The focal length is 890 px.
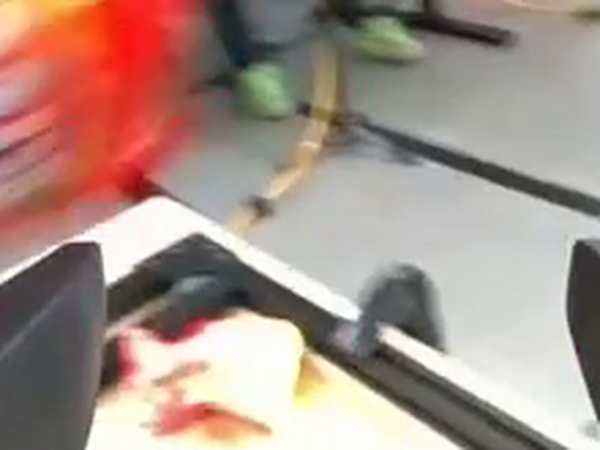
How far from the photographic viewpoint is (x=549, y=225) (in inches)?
81.82

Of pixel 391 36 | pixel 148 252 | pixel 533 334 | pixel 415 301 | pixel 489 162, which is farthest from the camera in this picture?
pixel 391 36

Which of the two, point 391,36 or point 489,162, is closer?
point 489,162

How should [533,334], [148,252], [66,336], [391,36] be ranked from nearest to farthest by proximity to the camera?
[66,336], [148,252], [533,334], [391,36]

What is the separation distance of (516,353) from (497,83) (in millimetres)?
1232

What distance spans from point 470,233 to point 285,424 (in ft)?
5.475

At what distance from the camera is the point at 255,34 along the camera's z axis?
9.779 feet

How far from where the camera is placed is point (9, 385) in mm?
76

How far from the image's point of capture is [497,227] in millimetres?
2105

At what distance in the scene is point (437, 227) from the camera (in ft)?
7.091

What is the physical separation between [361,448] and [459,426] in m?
0.052

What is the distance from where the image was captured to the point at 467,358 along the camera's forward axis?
1.760 m

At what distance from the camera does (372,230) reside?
2.199 m

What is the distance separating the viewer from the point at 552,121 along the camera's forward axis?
2481mm

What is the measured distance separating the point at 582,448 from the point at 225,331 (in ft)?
0.718

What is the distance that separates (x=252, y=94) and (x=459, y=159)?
2.599 ft

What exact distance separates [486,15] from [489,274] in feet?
5.139

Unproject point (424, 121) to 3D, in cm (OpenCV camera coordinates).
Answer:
(36.7, -31.1, 262.1)

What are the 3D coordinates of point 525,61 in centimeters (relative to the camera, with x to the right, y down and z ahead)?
(72.6, -53.2, 284.4)

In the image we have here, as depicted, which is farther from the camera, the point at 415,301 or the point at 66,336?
the point at 415,301

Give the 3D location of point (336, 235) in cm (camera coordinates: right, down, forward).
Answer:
(9.0, 2.2, 220.6)

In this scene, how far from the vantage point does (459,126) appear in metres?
2.567

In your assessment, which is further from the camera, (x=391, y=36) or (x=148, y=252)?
(x=391, y=36)
